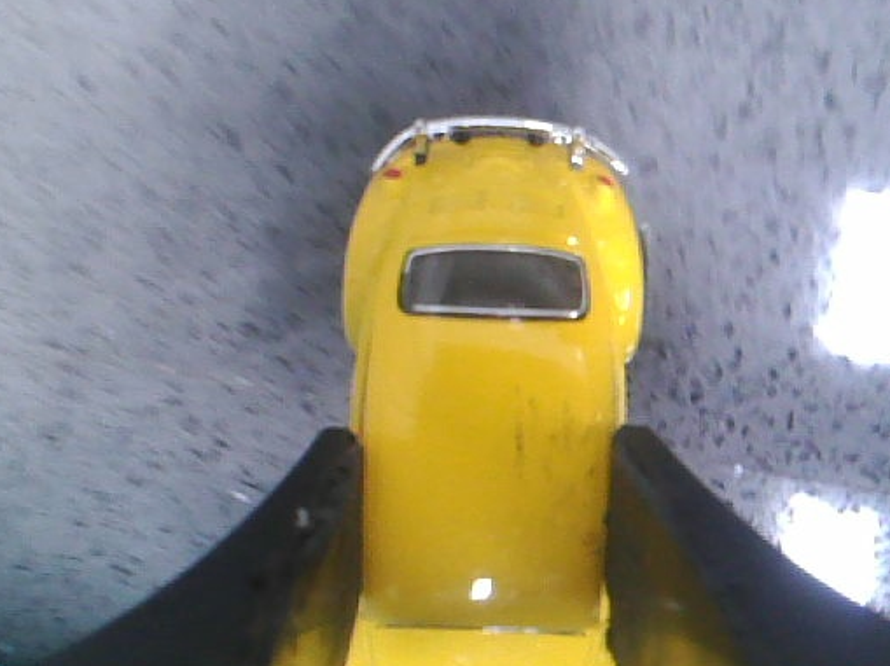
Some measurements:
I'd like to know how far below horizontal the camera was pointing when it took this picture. 74°
